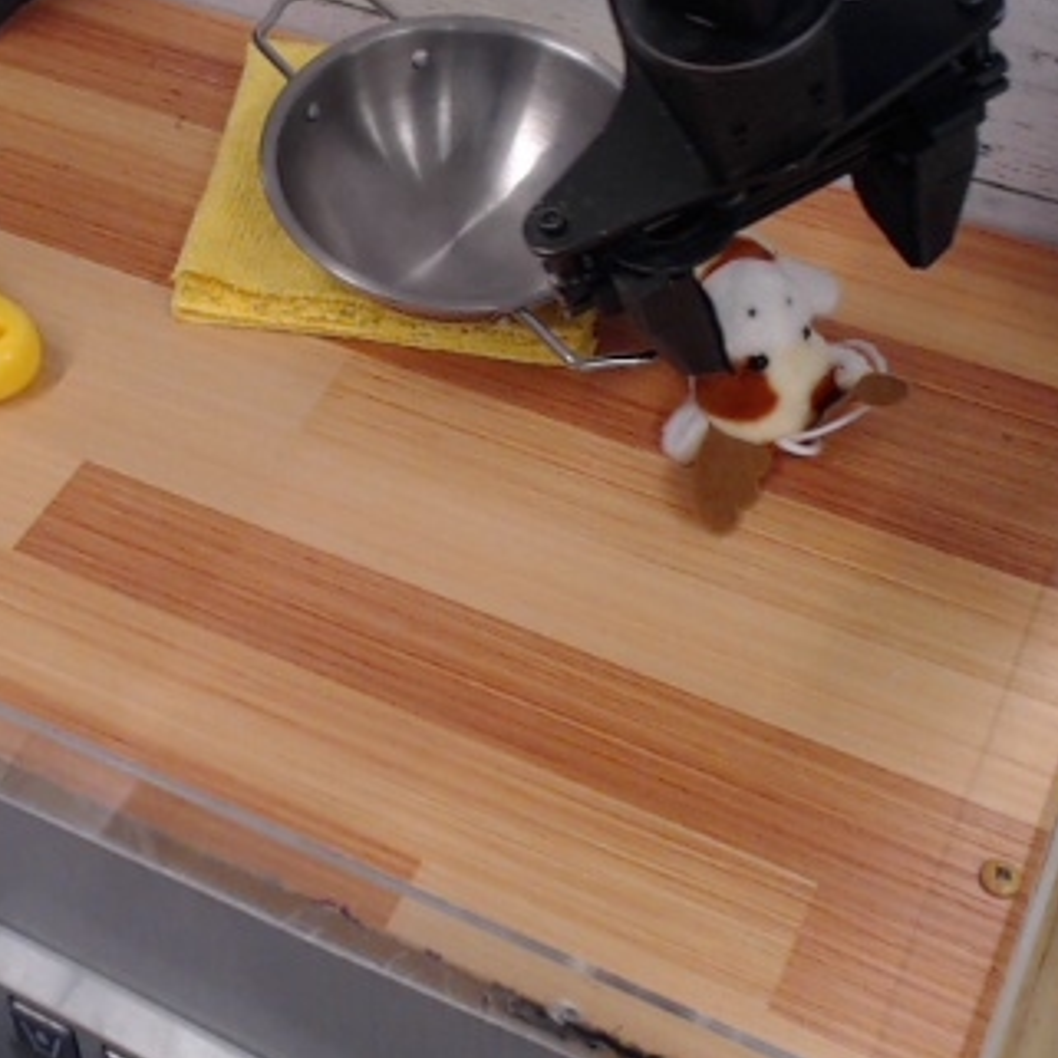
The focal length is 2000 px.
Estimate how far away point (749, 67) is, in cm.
34.8
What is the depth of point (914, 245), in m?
0.435
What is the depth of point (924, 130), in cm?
39.9
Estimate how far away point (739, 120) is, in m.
0.373
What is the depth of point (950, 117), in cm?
39.9
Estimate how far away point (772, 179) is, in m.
0.389
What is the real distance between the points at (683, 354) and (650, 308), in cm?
2.6
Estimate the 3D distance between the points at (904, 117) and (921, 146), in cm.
0.8
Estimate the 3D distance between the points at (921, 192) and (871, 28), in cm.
3.8
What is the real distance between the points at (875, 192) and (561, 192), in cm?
8.8
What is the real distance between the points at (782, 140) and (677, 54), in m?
0.042
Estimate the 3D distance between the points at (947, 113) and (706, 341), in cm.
6.8
